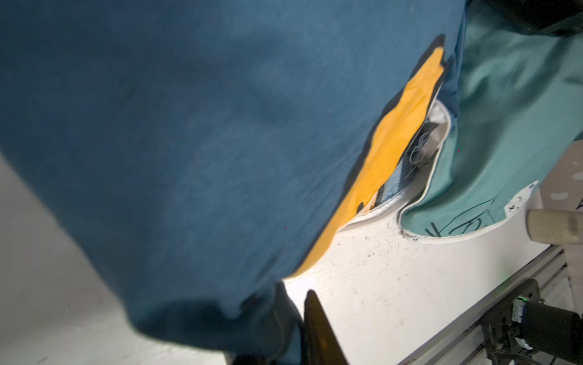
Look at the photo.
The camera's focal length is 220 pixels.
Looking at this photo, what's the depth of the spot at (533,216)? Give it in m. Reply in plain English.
The spot at (533,216) sits 0.434 m from the camera.
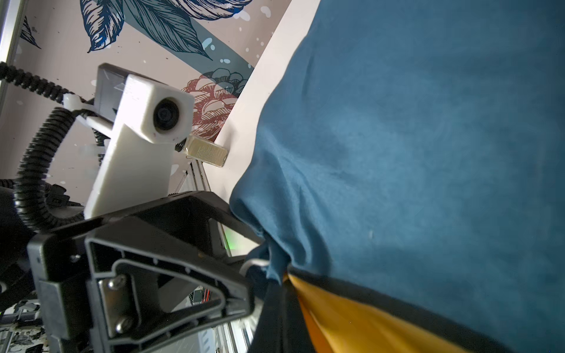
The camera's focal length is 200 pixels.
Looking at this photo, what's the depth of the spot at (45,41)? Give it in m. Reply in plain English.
The spot at (45,41) sits 0.354 m from the camera.
